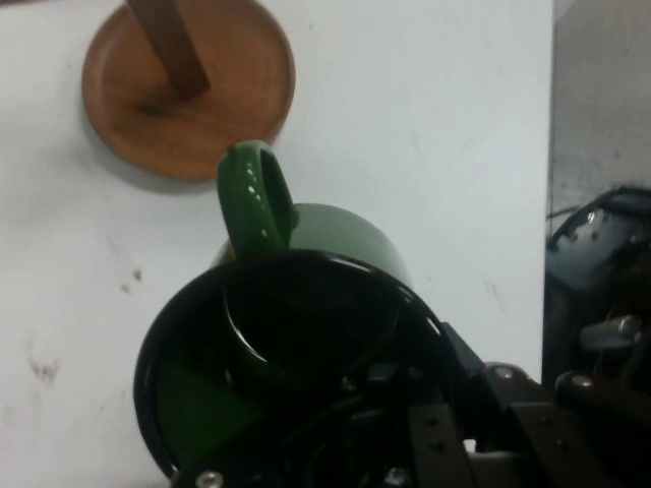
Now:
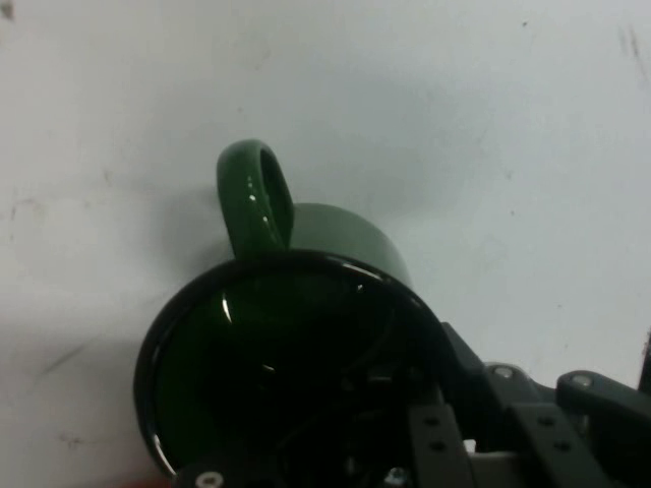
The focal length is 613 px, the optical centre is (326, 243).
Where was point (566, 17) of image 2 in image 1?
[456, 265]
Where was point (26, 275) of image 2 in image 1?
[132, 427]
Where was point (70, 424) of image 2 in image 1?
out of view
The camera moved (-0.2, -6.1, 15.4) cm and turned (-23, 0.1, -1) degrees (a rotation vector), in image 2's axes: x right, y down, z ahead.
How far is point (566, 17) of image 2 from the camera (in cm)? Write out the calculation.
In image 1: (456, 265)
Lens distortion: small
With the camera's turn undone = (456, 265) rotated by (23, -0.1, 1) degrees = (466, 11)
Disparity in x = 466 - 566 = -100 px
Pixels from centre = 466 - 326 = 140 px
Depth = (focal length × move right - pixels from centre × move ahead) / disparity = (613 × (-0.2) - 140 × 15.4) / (-100) = (-122.6 - 2156) / (-100) = -2278.6 / (-100) = 22.8 cm
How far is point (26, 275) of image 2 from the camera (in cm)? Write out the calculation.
In image 1: (132, 427)
Lens distortion: small
With the camera's turn undone = (132, 427) rotated by (23, -0.1, 1) degrees = (137, 172)
Disparity in x = 137 - 26 = 111 px
Pixels from centre = 137 - 326 = -189 px
Depth = (focal length × move right - pixels from centre × move ahead) / disparity = (613 × (-0.2) - (-189) × 15.4) / 111 = (-122.6 - (-2910.6)) / 111 = 2788 / 111 = 25.1 cm
